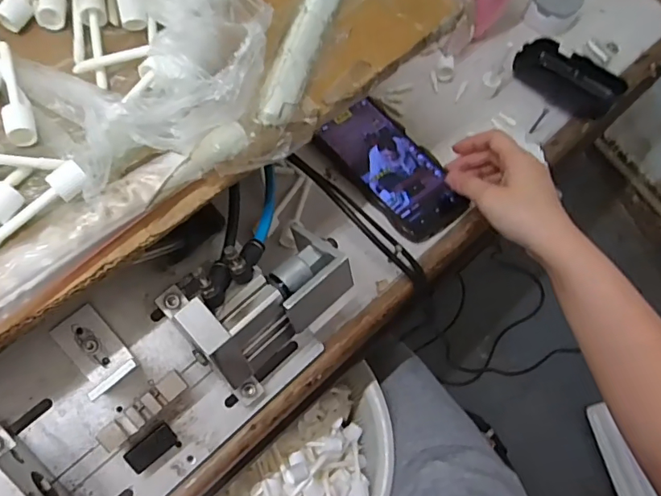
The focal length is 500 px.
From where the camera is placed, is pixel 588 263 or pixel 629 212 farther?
pixel 629 212

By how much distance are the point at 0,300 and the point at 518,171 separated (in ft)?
1.289

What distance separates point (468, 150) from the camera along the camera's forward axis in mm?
507

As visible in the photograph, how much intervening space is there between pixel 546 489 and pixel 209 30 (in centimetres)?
118.3

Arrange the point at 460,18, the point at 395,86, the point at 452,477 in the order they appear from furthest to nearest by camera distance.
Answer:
the point at 395,86, the point at 452,477, the point at 460,18

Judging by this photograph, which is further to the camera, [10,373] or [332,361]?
[332,361]

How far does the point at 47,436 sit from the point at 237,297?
17.5 centimetres

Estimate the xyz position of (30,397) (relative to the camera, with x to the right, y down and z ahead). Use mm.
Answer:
(-220, 110, 337)

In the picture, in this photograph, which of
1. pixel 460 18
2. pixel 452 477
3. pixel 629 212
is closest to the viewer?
pixel 460 18

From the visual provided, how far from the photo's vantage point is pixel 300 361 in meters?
0.409

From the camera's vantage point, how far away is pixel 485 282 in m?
1.182

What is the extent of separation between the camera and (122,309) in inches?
14.51

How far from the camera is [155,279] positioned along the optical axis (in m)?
0.384

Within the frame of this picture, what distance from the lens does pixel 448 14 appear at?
0.392m

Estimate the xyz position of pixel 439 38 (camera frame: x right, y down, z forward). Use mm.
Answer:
(77, -150, 395)

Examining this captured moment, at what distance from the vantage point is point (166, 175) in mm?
305

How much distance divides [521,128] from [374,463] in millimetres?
402

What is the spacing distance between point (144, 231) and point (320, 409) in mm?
369

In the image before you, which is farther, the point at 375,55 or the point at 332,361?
the point at 332,361

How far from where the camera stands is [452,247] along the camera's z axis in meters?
0.489

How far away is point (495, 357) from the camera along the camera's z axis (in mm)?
1216

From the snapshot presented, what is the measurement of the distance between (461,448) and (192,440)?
1.035ft

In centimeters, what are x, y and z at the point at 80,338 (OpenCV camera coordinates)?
(-18.8, 6.9, 35.4)
